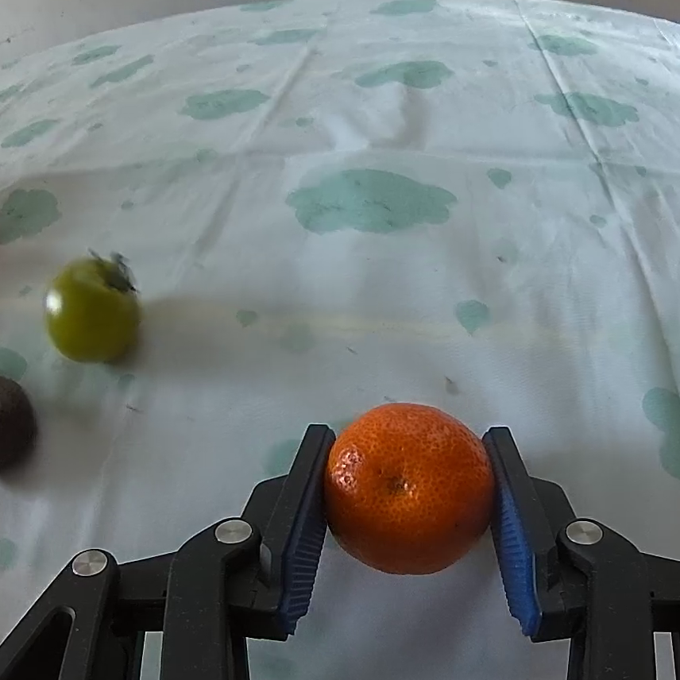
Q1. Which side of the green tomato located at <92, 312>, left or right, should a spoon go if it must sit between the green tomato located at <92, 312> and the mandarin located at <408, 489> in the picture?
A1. right

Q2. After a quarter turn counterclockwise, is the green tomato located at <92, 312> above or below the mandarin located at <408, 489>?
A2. below

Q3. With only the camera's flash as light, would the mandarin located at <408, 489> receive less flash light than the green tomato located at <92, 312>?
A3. no

